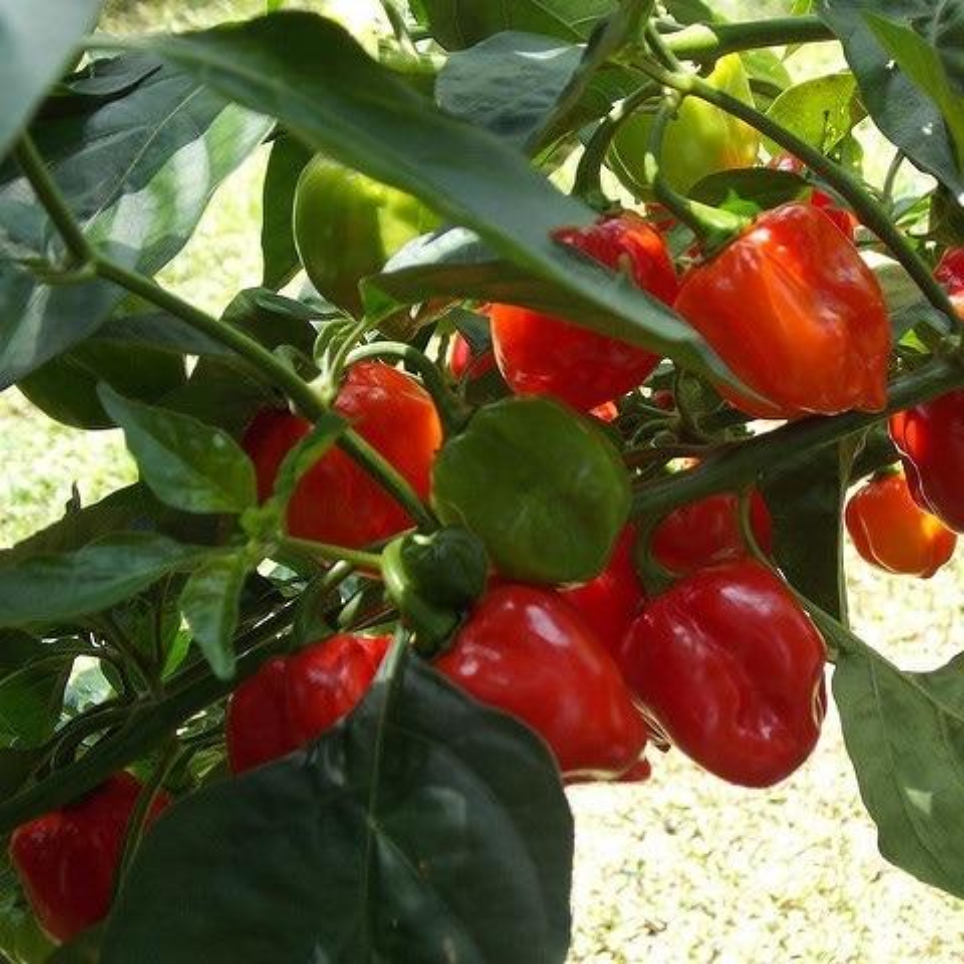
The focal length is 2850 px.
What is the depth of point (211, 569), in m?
0.51
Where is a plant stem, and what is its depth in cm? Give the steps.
Pixel: (213, 330)
Edge pixels: (17, 157), (430, 515)
Apparent size = √((430 − 17)² + (515 − 157)²) = 547 px
Actual size ≈ 9.8 cm
Depth = focal length × actual size ÷ apparent size = 2850 × 9.8 ÷ 547 = 51.1 cm
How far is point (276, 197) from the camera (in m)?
0.66
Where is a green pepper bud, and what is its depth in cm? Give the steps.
Pixel: (434, 581)
Edge pixels: (420, 647), (448, 529)
Apparent size = √((448 − 420)² + (647 − 529)²) = 121 px
Actual size ≈ 2.3 cm
Depth = focal length × actual size ÷ apparent size = 2850 × 2.3 ÷ 121 = 54.2 cm
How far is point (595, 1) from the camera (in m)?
0.64
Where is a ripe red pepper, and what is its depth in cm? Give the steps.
Pixel: (732, 671)
Edge pixels: (679, 581), (788, 774)
Apparent size = √((788 − 679)² + (774 − 581)²) = 222 px
Actual size ≈ 4.7 cm
Depth = focal length × actual size ÷ apparent size = 2850 × 4.7 ÷ 222 = 60.3 cm
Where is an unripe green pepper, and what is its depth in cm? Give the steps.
Pixel: (535, 489)
Edge pixels: (460, 434), (613, 547)
Apparent size = √((613 − 460)² + (547 − 434)²) = 190 px
Actual size ≈ 3.7 cm
Depth = focal length × actual size ÷ apparent size = 2850 × 3.7 ÷ 190 = 55.5 cm
